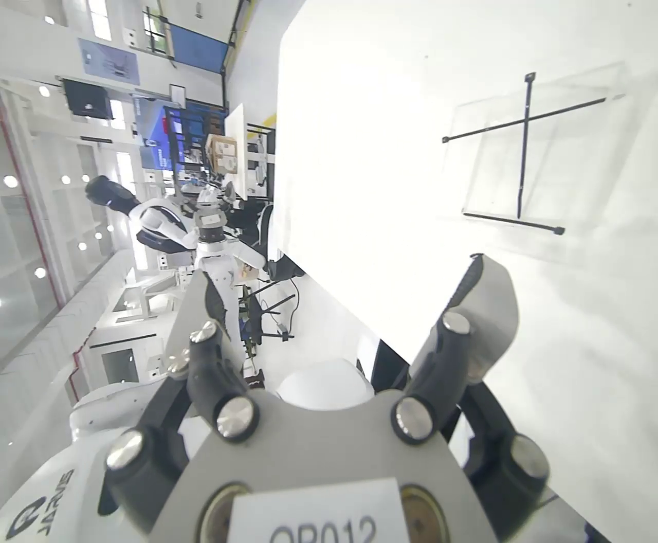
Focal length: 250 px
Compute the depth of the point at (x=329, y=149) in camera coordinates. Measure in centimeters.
About 45.0 cm.
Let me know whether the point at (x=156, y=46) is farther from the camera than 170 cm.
Yes.
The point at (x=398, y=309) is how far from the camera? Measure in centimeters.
About 31.8 cm.
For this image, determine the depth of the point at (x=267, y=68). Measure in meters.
About 2.546 m.
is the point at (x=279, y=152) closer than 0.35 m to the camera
No.
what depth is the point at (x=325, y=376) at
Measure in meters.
About 0.547 m.
